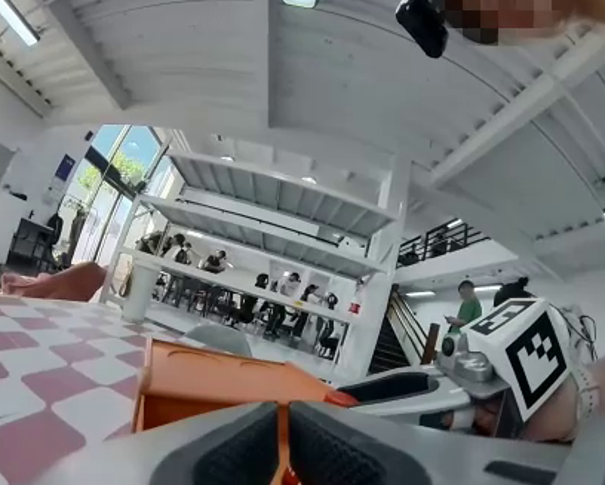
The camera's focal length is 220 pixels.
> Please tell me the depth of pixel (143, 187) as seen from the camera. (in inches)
58.4 inches
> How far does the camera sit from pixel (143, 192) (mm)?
1490 millimetres
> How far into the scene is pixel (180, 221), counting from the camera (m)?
1.951 metres
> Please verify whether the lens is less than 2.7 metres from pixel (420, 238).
no
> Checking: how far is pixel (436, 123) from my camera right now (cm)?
194.0 centimetres
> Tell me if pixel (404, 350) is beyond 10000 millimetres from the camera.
no
